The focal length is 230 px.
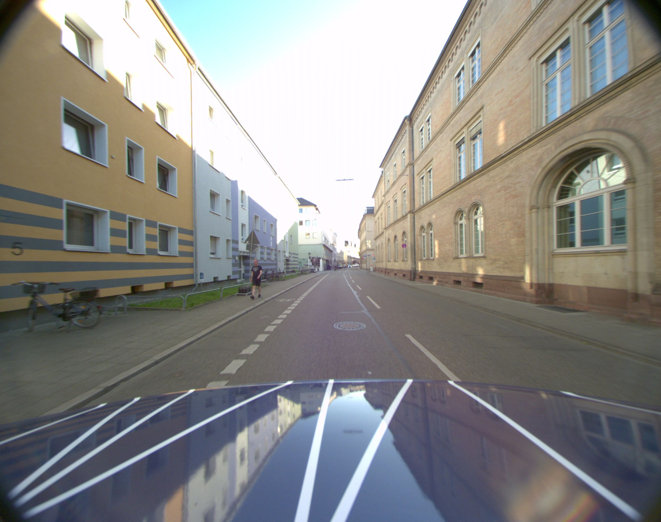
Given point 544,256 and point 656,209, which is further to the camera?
point 544,256

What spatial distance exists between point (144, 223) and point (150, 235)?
526 millimetres

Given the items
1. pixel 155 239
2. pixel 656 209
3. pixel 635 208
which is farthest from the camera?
pixel 155 239

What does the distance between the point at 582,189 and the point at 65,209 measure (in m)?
15.2

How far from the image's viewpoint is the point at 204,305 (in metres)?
8.72

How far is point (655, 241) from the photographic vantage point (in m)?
5.13

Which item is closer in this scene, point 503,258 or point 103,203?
point 103,203

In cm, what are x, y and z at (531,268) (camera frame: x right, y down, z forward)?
(709, 18, 823)

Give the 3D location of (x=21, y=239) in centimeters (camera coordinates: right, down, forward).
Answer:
(-724, -55, 541)

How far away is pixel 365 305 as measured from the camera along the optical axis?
8.64 m

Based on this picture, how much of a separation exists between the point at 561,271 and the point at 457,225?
6209 millimetres

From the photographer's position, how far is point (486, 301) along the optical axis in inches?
362

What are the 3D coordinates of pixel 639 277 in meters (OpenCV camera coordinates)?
(7.11, 0.32, 5.36)

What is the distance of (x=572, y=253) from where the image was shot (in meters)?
7.25

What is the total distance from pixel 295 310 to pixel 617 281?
9344mm

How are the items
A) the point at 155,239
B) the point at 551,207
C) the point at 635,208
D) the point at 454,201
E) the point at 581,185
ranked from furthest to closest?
the point at 454,201
the point at 155,239
the point at 551,207
the point at 581,185
the point at 635,208

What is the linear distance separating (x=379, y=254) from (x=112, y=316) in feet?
112

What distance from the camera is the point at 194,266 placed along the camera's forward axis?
1217 centimetres

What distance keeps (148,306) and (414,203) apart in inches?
743

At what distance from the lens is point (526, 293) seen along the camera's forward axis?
27.8 feet

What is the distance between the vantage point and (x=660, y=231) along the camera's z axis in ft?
16.6

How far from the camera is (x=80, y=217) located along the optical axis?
7504 mm

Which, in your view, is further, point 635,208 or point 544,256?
point 544,256
